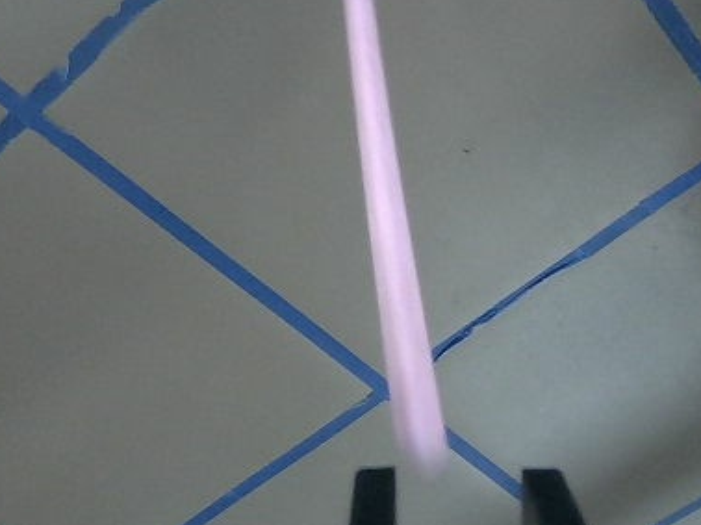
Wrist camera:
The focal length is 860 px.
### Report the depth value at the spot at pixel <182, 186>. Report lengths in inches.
16.2 in

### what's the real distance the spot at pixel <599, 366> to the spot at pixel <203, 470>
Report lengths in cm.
24.2 cm

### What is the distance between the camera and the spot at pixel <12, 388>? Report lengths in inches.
18.8 in

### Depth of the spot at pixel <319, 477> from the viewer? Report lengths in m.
0.539 m

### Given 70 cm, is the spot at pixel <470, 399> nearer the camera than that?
yes

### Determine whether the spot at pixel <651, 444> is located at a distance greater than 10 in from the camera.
yes

